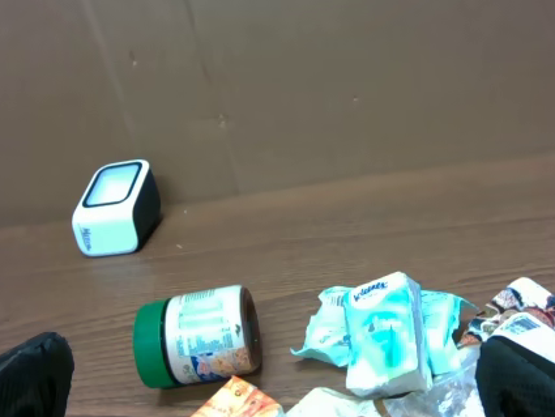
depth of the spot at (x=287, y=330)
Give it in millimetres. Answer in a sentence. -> Measured from the camera, the spot at (x=287, y=330) is 369 millimetres away.
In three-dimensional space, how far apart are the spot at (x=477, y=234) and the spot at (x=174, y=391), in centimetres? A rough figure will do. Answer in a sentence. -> Going straight from the spot at (x=477, y=234) to the spot at (x=174, y=391) covers 32 centimetres.
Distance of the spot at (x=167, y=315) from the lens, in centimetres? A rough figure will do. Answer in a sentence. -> The depth of the spot at (x=167, y=315) is 31 centimetres.
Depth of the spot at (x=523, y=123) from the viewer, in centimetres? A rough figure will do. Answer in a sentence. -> Seen from the camera, the spot at (x=523, y=123) lies at a depth of 56 centimetres.
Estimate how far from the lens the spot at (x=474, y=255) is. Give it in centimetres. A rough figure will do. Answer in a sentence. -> Along the camera's viewing axis, the spot at (x=474, y=255) is 41 centimetres out.
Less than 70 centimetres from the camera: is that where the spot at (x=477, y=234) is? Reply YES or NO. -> YES
